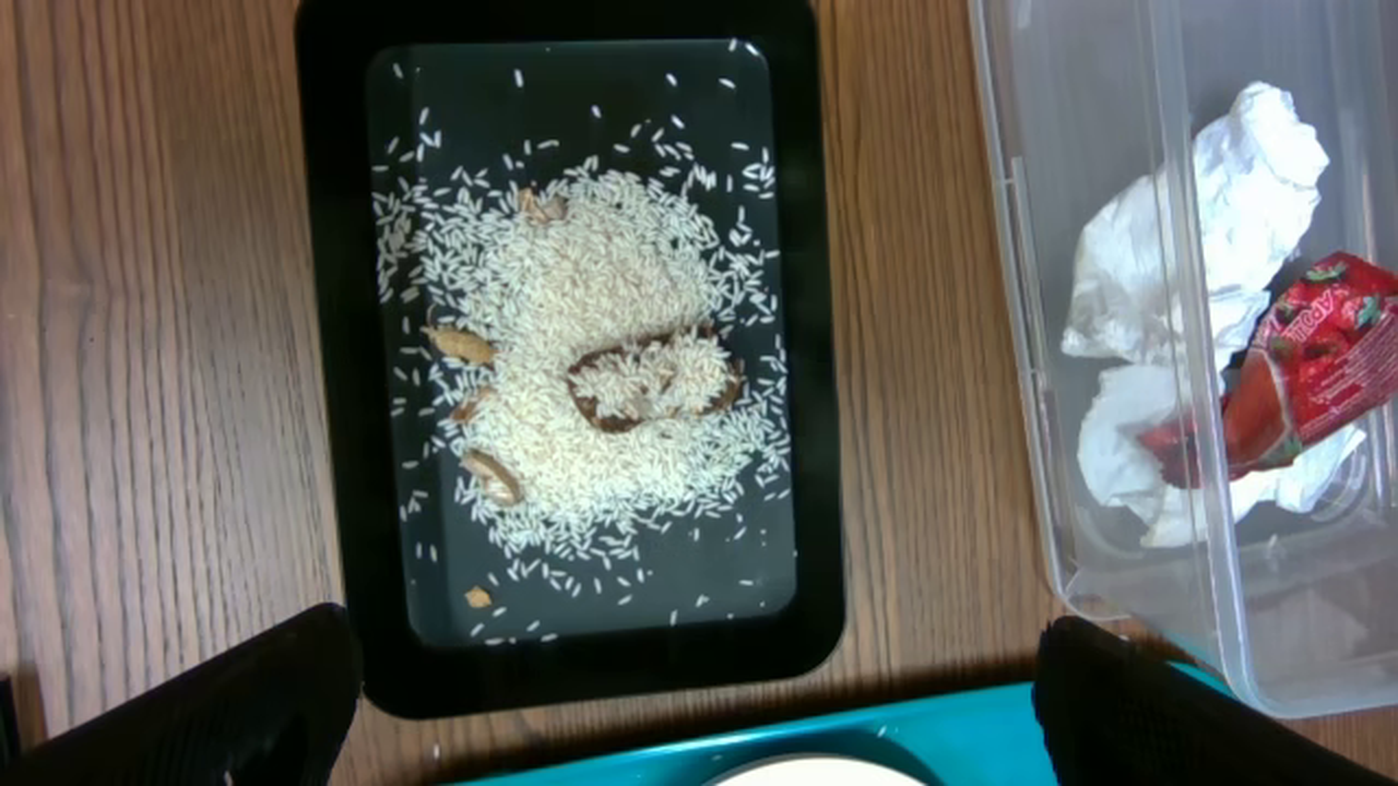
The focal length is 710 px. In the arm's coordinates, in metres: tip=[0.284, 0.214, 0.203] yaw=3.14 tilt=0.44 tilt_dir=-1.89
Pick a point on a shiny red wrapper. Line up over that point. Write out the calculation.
Shiny red wrapper: pixel (1322, 352)
Where the gripper would land: (629, 458)
Error right in the picture: about 0.300 m
Error up in the picture: about 0.047 m
Picture right, in the arm's axes = (cos(yaw), sin(yaw)) = (cos(3.14), sin(3.14)) = (-1.000, 0.002)
Picture up, in the arm's axes = (-sin(yaw), cos(yaw)) = (-0.002, -1.000)
Move = error right * picture right + error up * picture up = 0.300 * (-1.000, 0.002) + 0.047 * (-0.002, -1.000) = (-0.300, -0.046) m
New position = tip + move = (0.284, 0.214) + (-0.300, -0.046) = (-0.016, 0.168) m
Distance to move = sqrt((-0.300)^2 + (-0.046)^2) = 0.304 m
Lined up before the move (within 0.02 m)? 0.304 >= 0.02, so no
